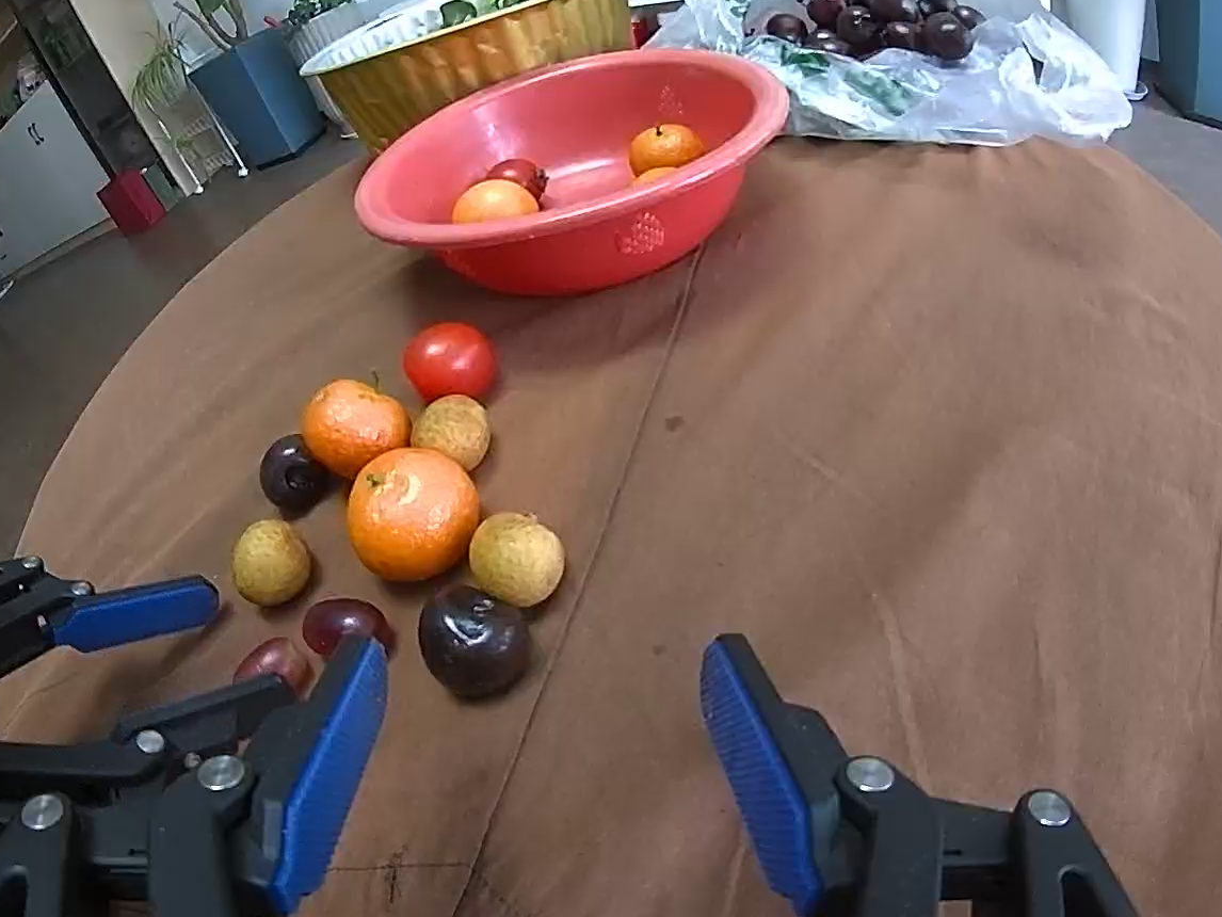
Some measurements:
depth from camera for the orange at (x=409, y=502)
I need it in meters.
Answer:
0.177 meters or so.
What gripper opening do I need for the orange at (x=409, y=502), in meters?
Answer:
I'd put it at 0.038 meters.
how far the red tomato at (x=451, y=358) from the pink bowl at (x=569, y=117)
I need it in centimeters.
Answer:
They're about 18.9 centimeters apart.
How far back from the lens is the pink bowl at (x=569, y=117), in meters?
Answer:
0.319 meters, roughly.
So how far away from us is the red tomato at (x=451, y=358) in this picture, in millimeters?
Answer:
Estimated at 223 millimeters.
